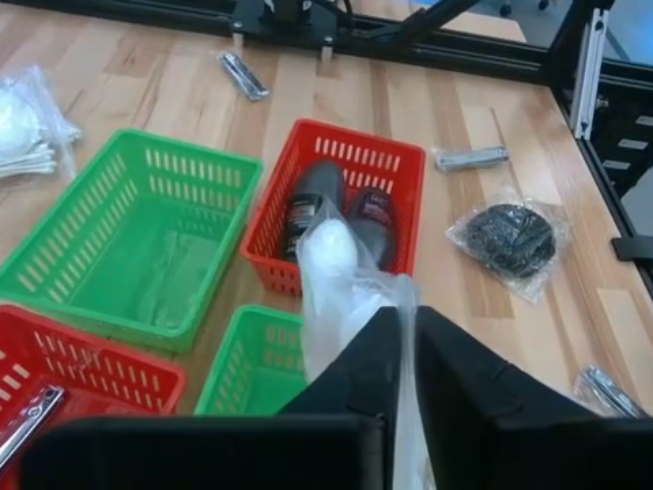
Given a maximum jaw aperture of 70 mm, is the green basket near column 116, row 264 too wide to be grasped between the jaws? yep
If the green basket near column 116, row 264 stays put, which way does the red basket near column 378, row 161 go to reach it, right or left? left
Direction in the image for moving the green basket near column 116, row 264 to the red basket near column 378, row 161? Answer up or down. up
